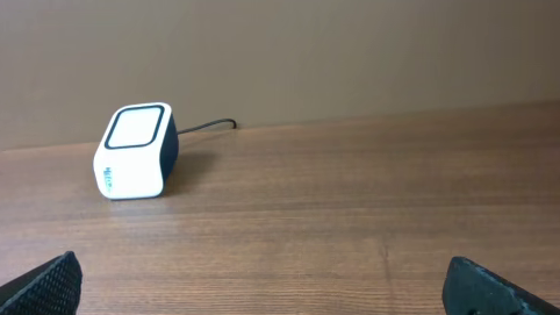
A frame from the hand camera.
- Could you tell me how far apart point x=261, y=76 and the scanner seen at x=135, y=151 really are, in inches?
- about 9.5 in
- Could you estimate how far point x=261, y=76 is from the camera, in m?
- about 0.605 m
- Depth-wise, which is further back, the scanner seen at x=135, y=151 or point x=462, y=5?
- point x=462, y=5
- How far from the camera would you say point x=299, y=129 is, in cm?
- about 61.9 cm
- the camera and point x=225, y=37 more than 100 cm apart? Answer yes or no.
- no
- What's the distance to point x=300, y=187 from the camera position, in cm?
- about 47.0 cm
